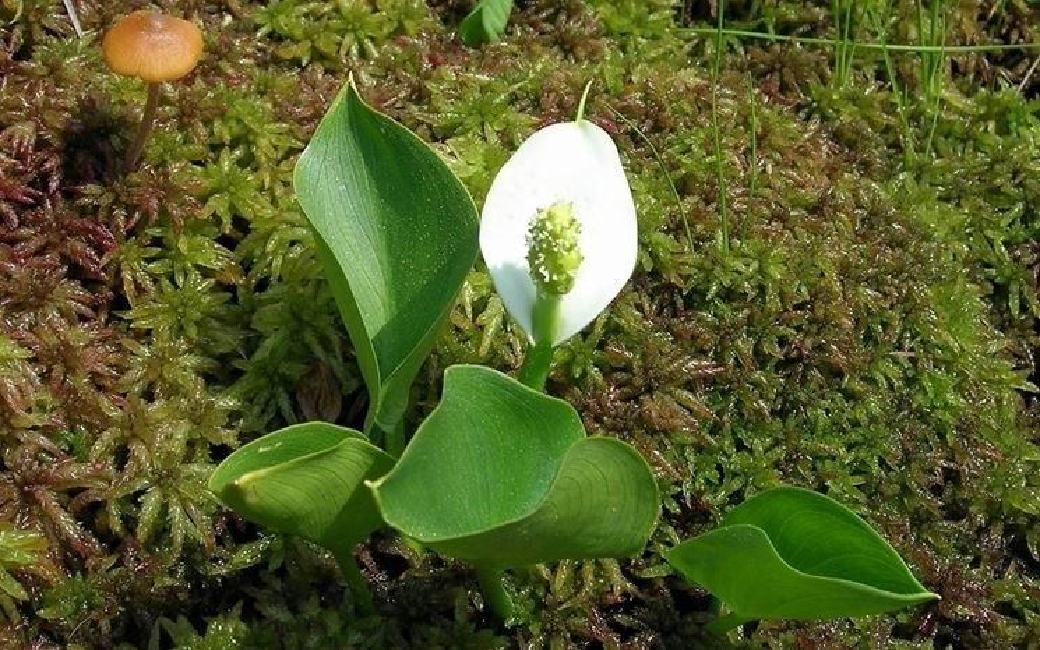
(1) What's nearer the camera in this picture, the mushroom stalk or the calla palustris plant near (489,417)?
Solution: calla palustris plant
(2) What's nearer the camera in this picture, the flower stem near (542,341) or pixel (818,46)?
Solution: flower stem near (542,341)
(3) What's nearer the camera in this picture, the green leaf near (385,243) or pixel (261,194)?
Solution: green leaf near (385,243)
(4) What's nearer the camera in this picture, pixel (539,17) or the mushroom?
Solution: mushroom
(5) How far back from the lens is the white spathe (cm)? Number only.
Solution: 40.7
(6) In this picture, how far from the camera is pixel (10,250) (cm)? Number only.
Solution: 45.5
